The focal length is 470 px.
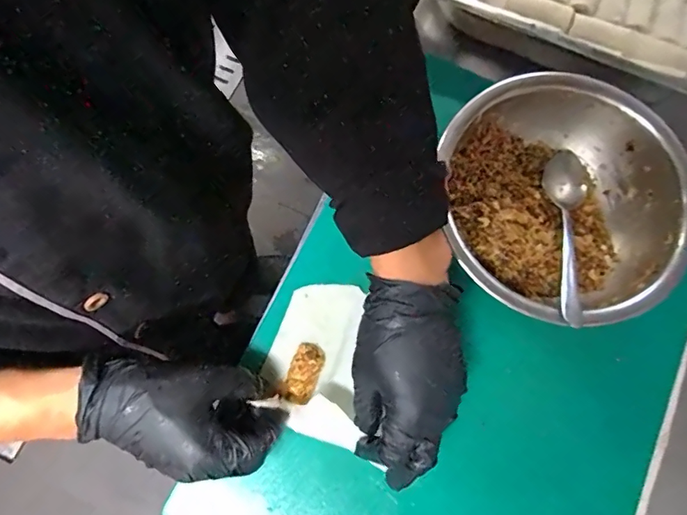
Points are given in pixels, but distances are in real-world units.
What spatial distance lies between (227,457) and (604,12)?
567 millimetres

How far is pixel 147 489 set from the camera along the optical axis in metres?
1.150

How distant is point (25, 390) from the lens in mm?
294

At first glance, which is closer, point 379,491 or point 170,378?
point 170,378

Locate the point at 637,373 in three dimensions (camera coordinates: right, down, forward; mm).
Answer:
(269, 106, 432)

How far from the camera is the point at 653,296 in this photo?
34.4 cm

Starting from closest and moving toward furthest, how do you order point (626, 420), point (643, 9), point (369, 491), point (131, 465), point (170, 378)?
point (170, 378)
point (369, 491)
point (626, 420)
point (643, 9)
point (131, 465)

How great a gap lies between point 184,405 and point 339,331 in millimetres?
145

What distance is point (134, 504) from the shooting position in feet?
3.711

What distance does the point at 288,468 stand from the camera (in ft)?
1.253

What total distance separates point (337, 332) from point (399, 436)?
0.127 metres

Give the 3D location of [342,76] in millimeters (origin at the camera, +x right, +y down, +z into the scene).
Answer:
(-1, -127, 331)

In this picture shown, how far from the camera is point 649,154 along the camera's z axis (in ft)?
1.334

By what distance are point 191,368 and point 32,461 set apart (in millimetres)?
1069

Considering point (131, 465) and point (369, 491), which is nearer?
point (369, 491)

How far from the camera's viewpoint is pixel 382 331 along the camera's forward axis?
0.314 meters

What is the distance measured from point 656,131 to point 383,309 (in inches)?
11.38

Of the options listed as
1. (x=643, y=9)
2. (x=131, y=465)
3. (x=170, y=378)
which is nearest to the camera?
(x=170, y=378)

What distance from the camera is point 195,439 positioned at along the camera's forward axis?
31.3 centimetres

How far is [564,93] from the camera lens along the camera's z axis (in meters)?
0.416

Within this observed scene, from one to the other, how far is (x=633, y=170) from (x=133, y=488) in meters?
1.230

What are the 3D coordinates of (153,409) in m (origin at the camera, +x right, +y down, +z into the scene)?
(-0.126, 0.101, 0.312)

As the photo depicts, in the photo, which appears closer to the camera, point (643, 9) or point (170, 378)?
point (170, 378)
